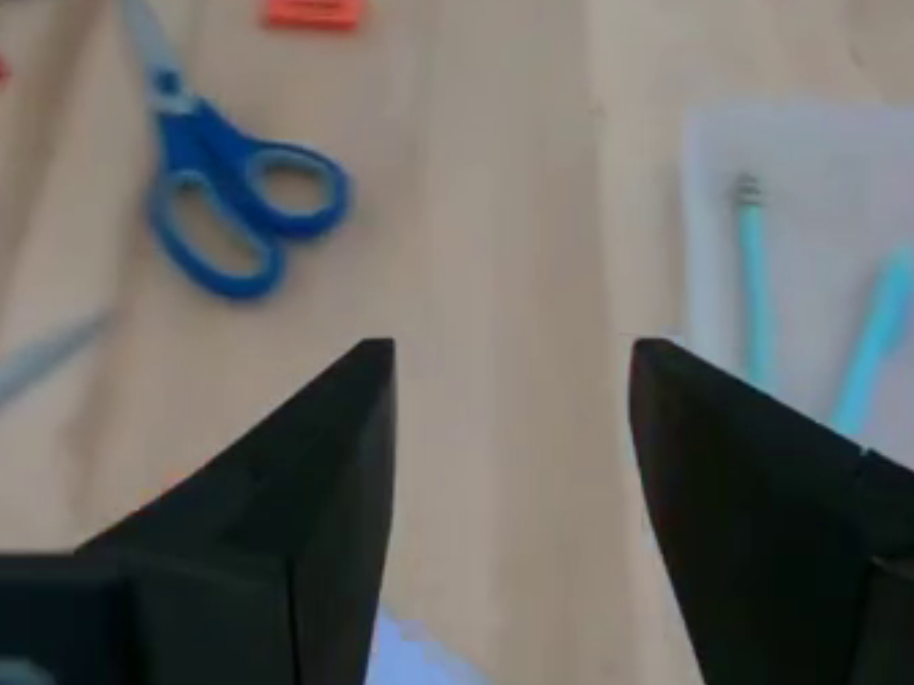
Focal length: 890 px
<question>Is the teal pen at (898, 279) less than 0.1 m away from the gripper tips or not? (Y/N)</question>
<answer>N</answer>
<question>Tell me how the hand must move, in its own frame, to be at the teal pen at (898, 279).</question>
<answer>right by 0.175 m / down by 0.087 m / forward by 0.220 m</answer>
